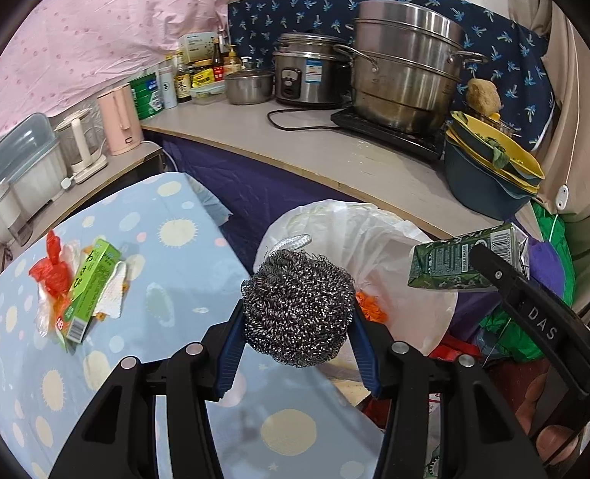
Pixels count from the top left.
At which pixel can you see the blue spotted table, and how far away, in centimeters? x=173, y=231, 34 centimeters
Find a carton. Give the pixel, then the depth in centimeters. x=463, y=260, 15 centimeters
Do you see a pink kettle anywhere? yes
